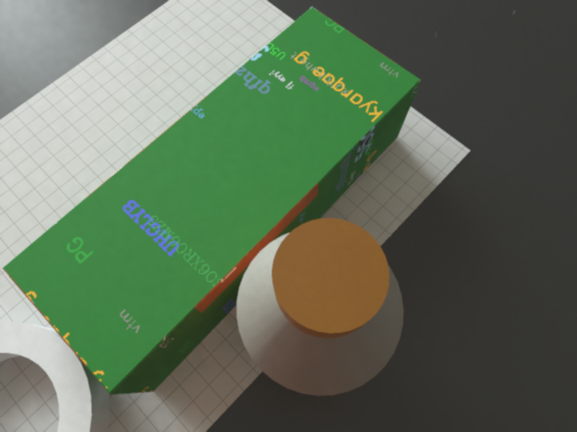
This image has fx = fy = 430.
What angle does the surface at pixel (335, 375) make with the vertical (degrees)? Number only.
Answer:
28
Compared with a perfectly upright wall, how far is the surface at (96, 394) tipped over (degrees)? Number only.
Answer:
0
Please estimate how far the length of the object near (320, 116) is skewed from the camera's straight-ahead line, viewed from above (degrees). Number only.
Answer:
45
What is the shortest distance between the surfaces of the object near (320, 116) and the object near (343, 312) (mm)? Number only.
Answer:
16
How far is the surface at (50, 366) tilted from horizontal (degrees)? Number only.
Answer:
0
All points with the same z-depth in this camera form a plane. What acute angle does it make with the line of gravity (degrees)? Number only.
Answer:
69
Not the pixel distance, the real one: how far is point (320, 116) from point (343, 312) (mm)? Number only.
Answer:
160
